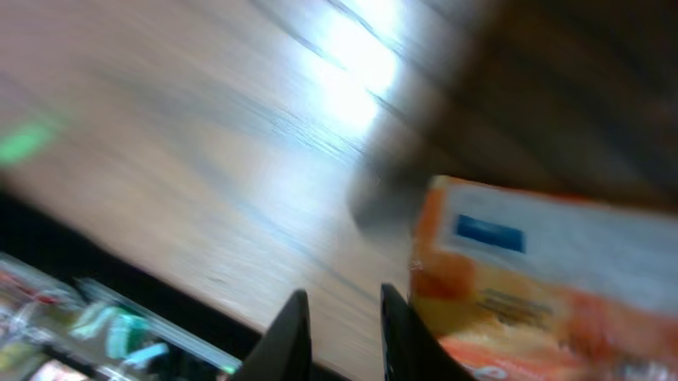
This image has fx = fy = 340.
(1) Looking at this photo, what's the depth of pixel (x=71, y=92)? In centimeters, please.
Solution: 10.7 cm
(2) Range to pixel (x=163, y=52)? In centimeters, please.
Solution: 8.1 cm
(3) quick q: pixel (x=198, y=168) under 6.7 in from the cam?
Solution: Yes
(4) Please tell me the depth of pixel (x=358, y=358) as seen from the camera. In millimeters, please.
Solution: 191 mm
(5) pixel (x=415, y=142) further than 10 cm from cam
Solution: No
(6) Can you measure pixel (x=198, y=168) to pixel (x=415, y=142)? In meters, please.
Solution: 0.073 m
